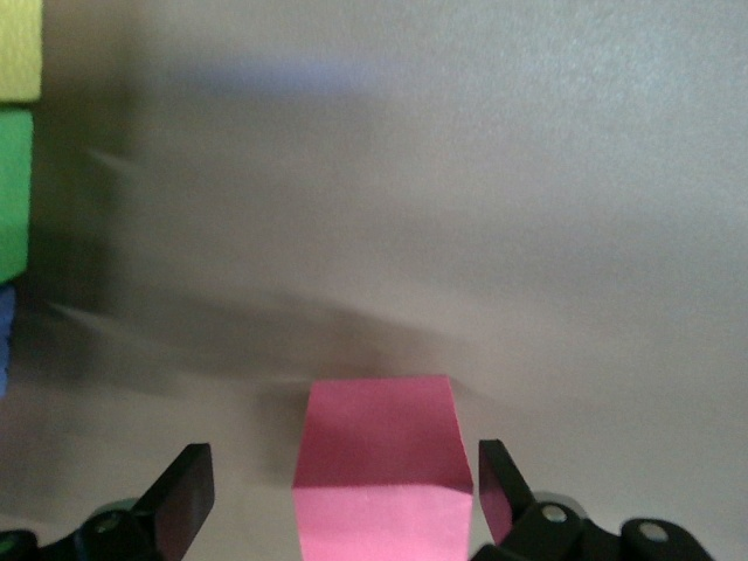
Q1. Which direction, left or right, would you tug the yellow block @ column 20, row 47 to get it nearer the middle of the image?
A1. right

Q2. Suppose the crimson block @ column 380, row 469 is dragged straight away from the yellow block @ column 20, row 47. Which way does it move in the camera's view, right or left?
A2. right

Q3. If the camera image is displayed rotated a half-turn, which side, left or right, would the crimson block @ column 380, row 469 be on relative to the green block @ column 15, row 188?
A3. left

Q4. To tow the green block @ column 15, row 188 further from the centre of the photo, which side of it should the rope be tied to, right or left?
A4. left

